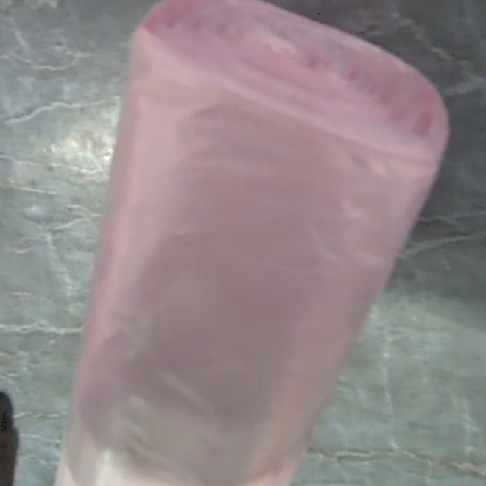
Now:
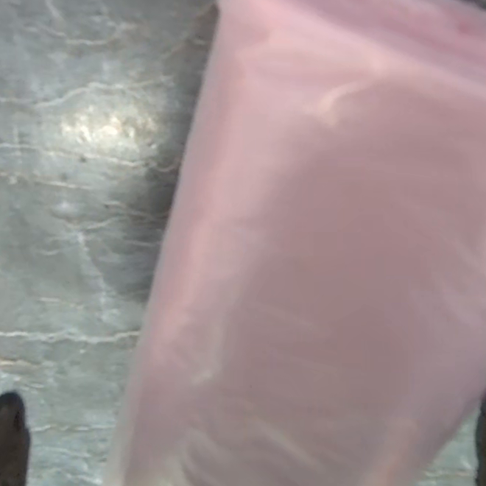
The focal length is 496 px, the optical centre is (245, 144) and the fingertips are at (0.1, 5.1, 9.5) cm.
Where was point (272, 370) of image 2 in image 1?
[185, 352]
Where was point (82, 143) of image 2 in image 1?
[48, 154]
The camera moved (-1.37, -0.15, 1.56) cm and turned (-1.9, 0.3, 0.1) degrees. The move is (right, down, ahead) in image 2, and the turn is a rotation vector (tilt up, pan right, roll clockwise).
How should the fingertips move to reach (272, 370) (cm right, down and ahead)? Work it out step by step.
Match in image 1: (185, 352)
Lens distortion: small
With the camera's turn undone = (185, 352) rotated by (1.9, -0.3, -0.1) degrees = (184, 333)
Parallax in x = 184 − 272 = -88 px
Pixels from centre = 184 − 245 = -61 px
Depth = (focal length × move right − pixels from centre × move ahead) / parallax = (496 × (-1.37) − (-61) × 1.56) / (-88) = (-679.52 − (-95.16)) / (-88) = -584.36 / (-88) = 6.6 cm
Right of the camera ≈ 0.4 cm
Down from the camera ≈ 2.8 cm
From the fingertips = (right, down, depth) − fingertips = (0.4, 2.8, 6.6) − (0.1, 5.1, 9.5) = (0.3, -2.3, -2.9) cm
Would the fingertips close on that exact spot? no
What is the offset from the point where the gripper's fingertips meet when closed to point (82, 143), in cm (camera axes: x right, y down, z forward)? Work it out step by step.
Match in image 1: (48, 154)
Lens distortion: small
With the camera's turn undone = (48, 154) rotated by (1.9, -0.3, -0.1) degrees = (45, 138)
Parallax in x = 45 − 82 = -37 px
Pixels from centre = 45 − 245 = -200 px
Depth = (focal length × move right − pixels from centre × move ahead) / parallax = (496 × (-1.37) − (-200) × 1.56) / (-37) = (-679.52 − (-312)) / (-37) = -367.52 / (-37) = 9.9 cm
Right of the camera = (x − centre x) × depth / focal length = (82 − 245) × 9.9 / 496 = -3.3 cm
Down from the camera = (y − centre y) × depth / focal length = (143 − 144) × 9.9 / 496 = 0.0 cm
From the fingertips = (right, down, depth) − fingertips = (-3.3, 0.0, 9.9) − (0.1, 5.1, 9.5) = (-3.4, -5.1, 0.4) cm
Would the fingertips close on that exact spot? no
